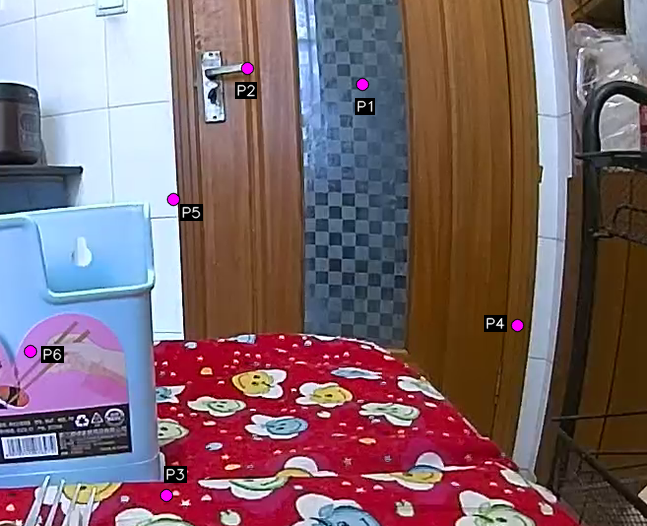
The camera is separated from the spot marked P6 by 0.8 feet.
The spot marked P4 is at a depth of 4.7 feet.
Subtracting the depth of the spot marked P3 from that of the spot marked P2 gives 3.8 feet.
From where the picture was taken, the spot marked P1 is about 4.6 feet away.
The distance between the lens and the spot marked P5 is 4.8 feet.
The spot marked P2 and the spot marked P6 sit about 4.2 feet from each other.
